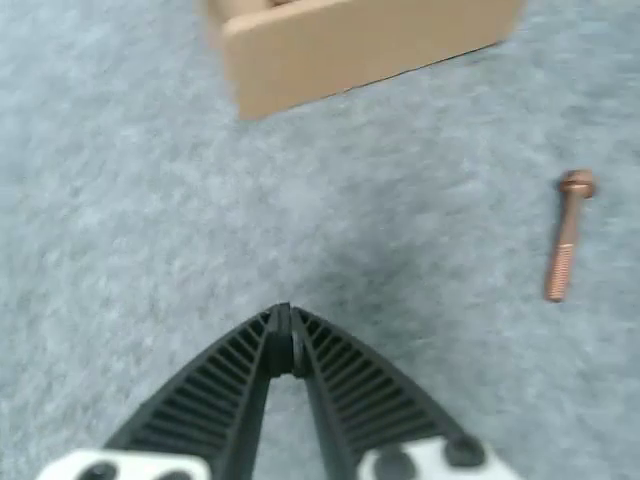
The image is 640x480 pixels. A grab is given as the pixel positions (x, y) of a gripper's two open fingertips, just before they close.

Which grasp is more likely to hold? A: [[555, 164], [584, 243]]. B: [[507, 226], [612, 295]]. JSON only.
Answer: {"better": "B", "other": "slips"}

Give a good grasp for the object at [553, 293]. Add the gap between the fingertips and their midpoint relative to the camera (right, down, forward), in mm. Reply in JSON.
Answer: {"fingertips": [[534, 226], [590, 248]], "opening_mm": 31, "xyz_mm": [133, -2, 247]}

